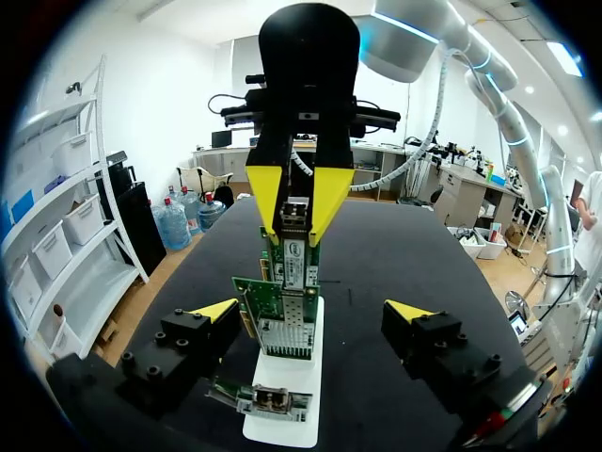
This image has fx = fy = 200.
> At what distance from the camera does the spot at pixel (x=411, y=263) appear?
Its depth is about 0.38 m.
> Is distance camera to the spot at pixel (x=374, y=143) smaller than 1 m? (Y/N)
N.
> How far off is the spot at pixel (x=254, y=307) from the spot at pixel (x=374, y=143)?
Around 2.82 m, point to point.
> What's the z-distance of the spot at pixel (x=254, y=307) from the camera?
0.15 m or so.
